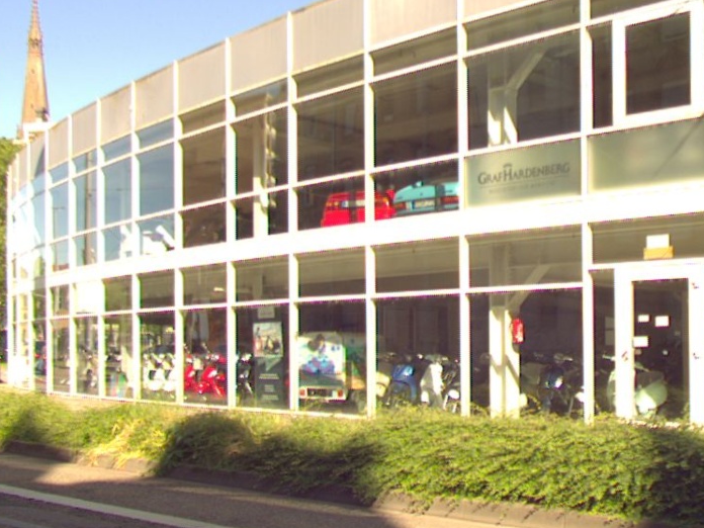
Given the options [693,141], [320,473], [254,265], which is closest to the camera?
[320,473]

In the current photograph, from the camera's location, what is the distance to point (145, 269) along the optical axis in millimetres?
22345

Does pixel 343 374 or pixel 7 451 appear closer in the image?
pixel 7 451

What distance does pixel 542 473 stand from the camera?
8019 mm

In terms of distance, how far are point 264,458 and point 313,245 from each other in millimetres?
7194

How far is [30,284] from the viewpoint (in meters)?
29.3

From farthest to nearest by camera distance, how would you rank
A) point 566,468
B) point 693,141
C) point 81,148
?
point 81,148, point 693,141, point 566,468

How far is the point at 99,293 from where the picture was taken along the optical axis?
2793cm

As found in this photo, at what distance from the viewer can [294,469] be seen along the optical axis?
32.7 feet

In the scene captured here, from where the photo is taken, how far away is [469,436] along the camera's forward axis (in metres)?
8.80

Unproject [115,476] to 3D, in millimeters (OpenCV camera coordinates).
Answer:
(-2575, 2270, 11077)

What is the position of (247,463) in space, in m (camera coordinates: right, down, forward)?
(-1.09, 2.05, 10.59)

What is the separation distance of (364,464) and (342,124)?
14.2 m

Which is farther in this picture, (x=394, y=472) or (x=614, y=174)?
(x=614, y=174)

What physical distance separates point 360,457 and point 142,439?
162 inches

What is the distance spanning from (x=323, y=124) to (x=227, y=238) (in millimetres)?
4086

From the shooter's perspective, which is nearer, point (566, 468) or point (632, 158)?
point (566, 468)

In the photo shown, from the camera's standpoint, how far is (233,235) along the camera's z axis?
64.5 ft

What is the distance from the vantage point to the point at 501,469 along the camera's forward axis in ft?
27.3

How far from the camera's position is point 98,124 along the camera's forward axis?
81.0 ft

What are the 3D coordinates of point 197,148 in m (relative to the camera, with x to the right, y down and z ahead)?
(-3.65, -2.66, 24.61)

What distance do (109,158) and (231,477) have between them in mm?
14833

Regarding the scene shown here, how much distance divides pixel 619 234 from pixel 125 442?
735 centimetres
